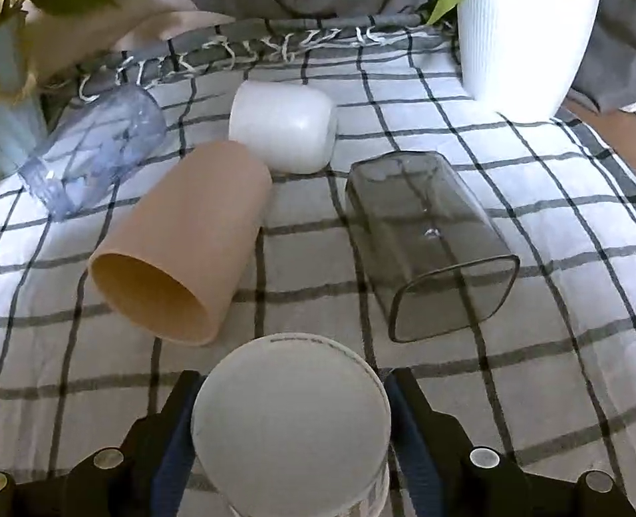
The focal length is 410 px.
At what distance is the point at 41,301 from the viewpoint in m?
0.237

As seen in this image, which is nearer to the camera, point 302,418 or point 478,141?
point 302,418

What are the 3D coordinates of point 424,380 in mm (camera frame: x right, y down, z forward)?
(54, 60, 194)

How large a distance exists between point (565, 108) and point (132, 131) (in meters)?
0.421

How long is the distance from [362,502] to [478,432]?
0.111m

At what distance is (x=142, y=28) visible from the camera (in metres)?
0.443

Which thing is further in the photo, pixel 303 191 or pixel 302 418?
pixel 303 191

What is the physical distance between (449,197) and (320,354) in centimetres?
13.0

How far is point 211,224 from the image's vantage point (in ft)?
0.634

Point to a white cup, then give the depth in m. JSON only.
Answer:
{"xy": [283, 124], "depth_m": 0.261}

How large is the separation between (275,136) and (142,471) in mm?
230

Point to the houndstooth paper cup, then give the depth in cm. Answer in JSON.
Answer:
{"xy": [293, 440], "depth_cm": 8.9}

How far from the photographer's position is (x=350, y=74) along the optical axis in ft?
1.343

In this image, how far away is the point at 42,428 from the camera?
0.587ft

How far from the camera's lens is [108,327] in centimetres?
22.3

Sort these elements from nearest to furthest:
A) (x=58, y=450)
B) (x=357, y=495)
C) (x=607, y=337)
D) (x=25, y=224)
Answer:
(x=357, y=495) < (x=58, y=450) < (x=607, y=337) < (x=25, y=224)

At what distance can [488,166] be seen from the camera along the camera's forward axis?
0.300 meters

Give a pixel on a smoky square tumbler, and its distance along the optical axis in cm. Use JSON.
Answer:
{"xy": [428, 243], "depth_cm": 18.2}

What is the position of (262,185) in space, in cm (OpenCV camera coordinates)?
(-3.3, -4.4, 23.9)

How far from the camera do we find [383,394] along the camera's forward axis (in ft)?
0.320
